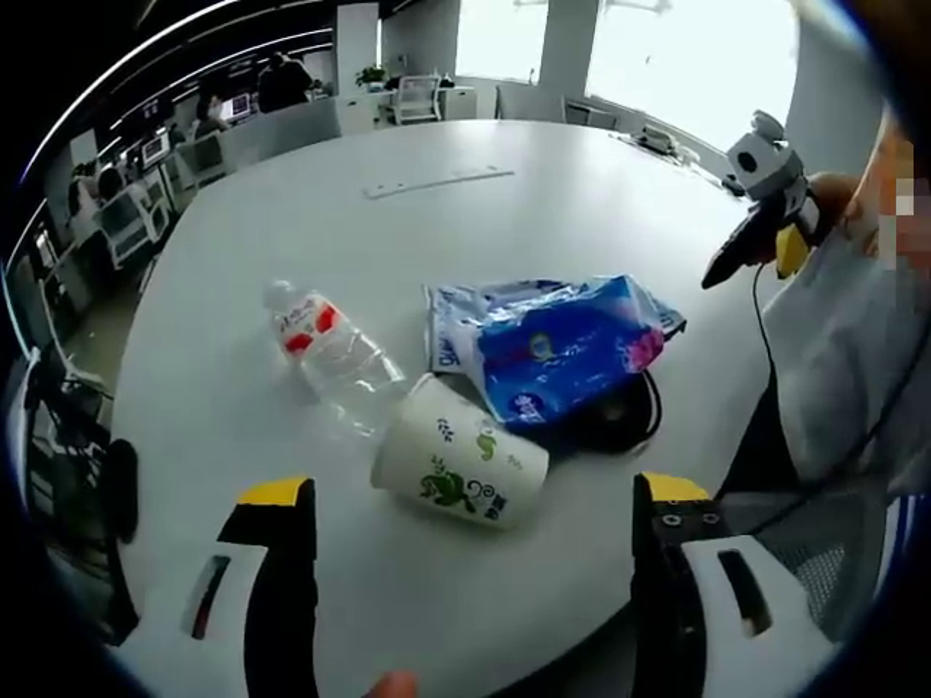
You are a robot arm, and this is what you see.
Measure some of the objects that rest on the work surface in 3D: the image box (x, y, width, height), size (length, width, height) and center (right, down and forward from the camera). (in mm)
1. white paper cup: [371, 374, 177, 154]; [79, 60, 65]; [-1, 68, 161] mm

